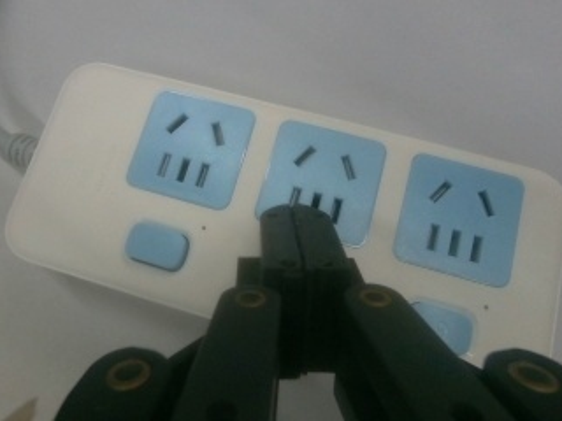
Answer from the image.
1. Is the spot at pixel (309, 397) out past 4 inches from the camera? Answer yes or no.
Yes
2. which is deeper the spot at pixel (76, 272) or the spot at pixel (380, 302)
spot at pixel (76, 272)
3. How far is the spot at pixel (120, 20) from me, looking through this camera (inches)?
6.4
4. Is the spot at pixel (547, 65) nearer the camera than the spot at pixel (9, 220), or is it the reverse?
spot at pixel (9, 220)
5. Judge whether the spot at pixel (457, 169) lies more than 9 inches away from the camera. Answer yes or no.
No
